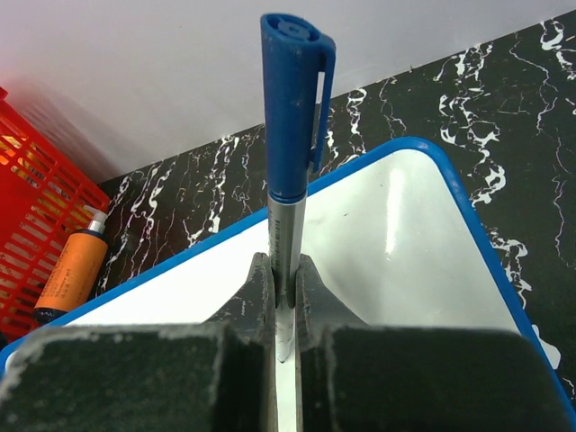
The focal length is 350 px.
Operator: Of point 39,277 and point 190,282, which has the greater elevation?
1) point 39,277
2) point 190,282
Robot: 2)
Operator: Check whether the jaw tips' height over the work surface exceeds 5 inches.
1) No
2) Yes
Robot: 2)
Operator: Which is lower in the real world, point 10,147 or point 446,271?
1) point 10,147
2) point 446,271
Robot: 2)
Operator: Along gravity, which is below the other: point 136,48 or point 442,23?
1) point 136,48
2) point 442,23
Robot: 2)
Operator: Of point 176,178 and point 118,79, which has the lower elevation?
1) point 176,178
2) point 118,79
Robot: 1)
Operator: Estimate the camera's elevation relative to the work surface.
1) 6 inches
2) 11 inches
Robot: 2)
